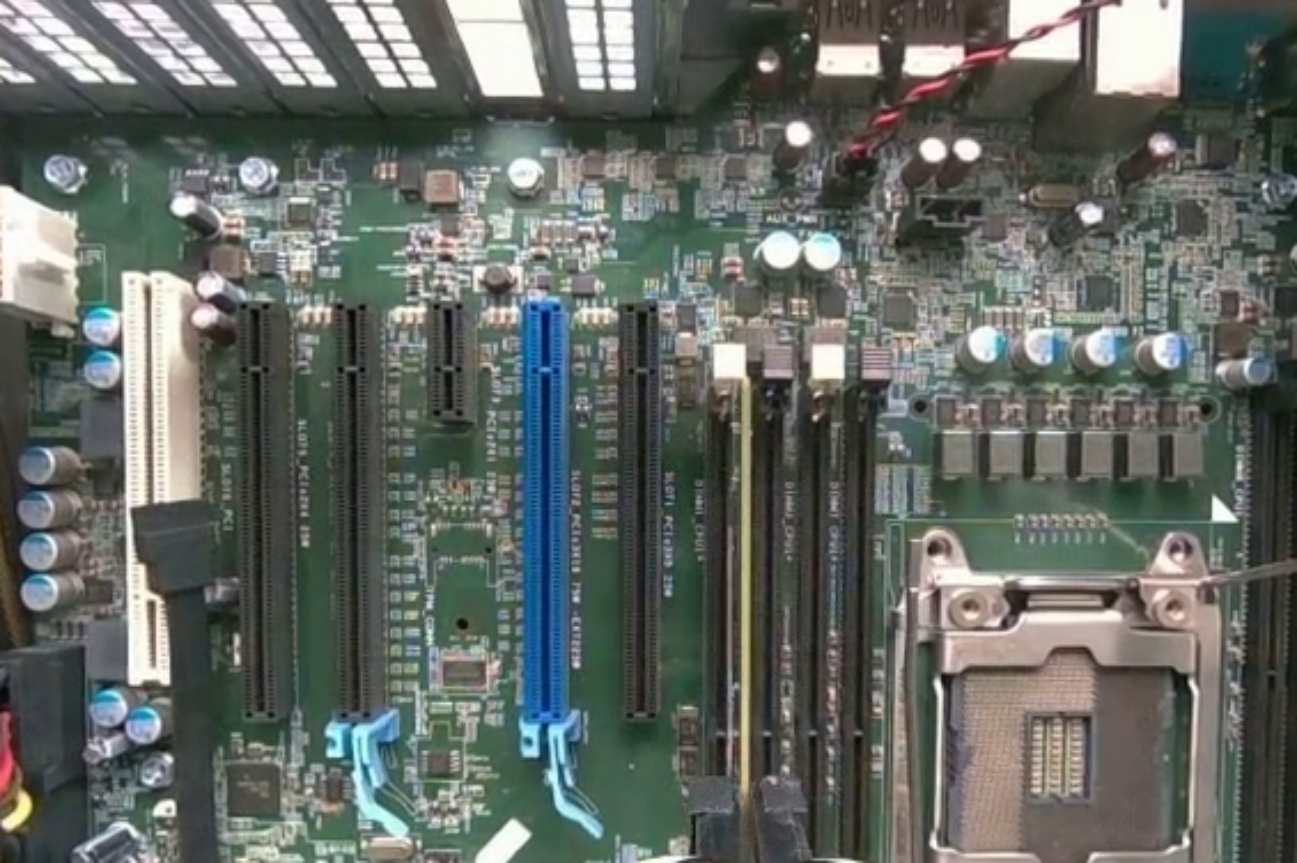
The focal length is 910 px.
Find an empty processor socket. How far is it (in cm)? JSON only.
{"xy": [1061, 747], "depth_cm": 20.7}
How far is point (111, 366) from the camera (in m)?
0.192
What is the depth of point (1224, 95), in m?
0.205
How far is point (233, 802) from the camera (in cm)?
20.4
